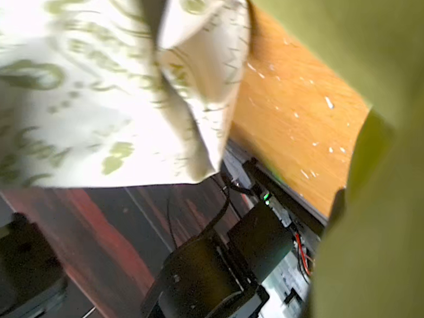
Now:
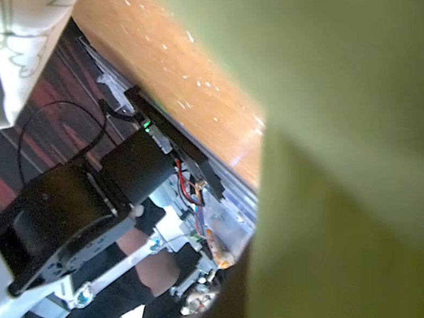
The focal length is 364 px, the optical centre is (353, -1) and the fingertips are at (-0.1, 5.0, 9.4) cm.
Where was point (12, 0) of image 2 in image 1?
[205, 87]
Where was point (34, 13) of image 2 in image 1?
[219, 92]
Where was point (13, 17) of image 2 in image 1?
[208, 98]
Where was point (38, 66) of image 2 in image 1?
[226, 128]
